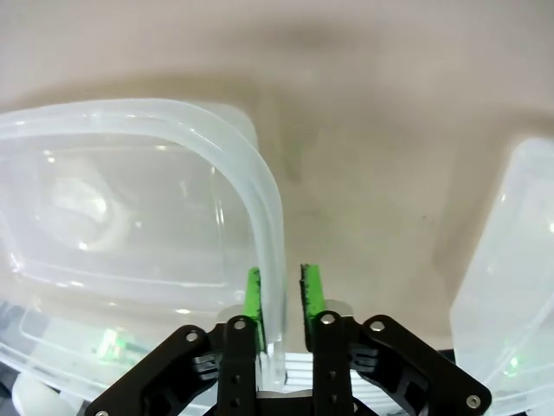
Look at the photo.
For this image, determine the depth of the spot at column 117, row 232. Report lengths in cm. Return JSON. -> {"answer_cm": 21.4}
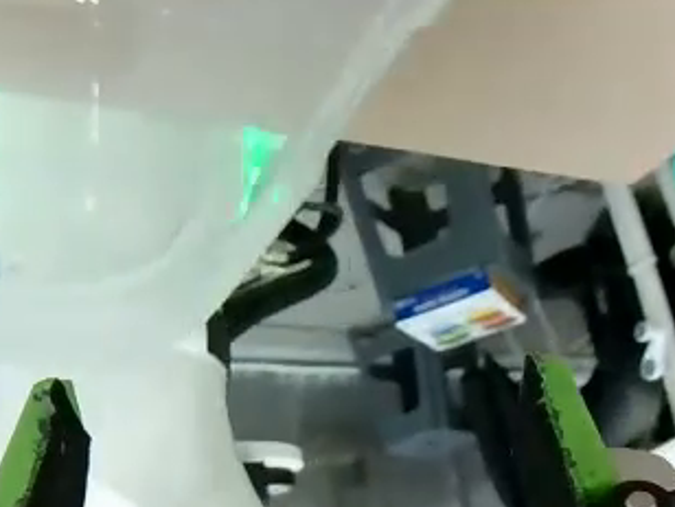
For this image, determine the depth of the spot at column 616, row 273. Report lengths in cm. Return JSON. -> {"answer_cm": 217.5}
